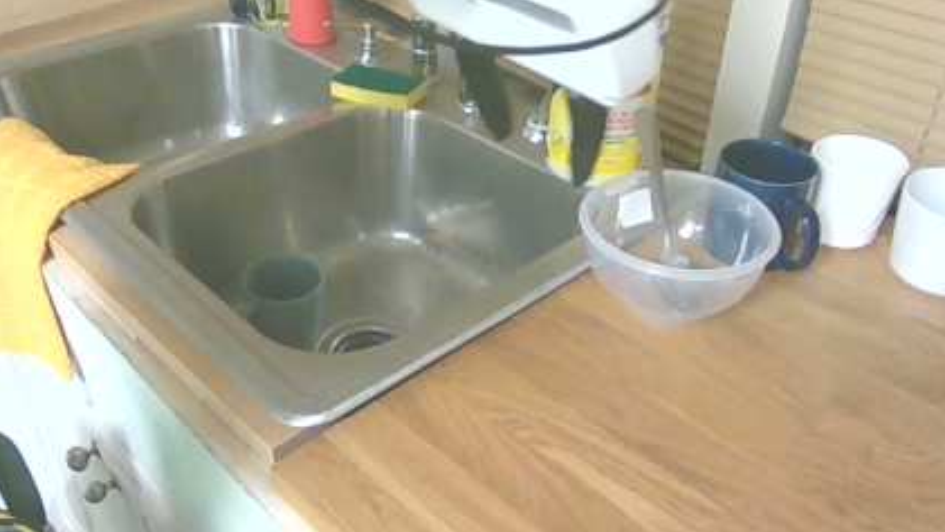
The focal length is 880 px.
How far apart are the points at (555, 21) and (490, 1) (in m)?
0.057
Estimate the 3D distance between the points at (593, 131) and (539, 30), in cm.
8.0
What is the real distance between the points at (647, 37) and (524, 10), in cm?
7.9
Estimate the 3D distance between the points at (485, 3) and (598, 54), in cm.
9.6
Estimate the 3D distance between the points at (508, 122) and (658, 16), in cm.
18.8
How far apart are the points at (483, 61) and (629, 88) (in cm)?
14.5
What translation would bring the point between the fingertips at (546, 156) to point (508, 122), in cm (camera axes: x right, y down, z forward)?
-2.6, -2.8, 1.7
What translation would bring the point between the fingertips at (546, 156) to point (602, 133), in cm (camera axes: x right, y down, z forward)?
2.8, -0.6, -6.3
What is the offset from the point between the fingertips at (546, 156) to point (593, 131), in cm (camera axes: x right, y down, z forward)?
2.1, -0.5, -7.3
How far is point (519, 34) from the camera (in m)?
0.542
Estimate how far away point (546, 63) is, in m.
0.538
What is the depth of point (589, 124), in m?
0.559
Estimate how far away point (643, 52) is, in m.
0.489
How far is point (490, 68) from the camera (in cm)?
61.9
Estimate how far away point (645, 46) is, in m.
0.488
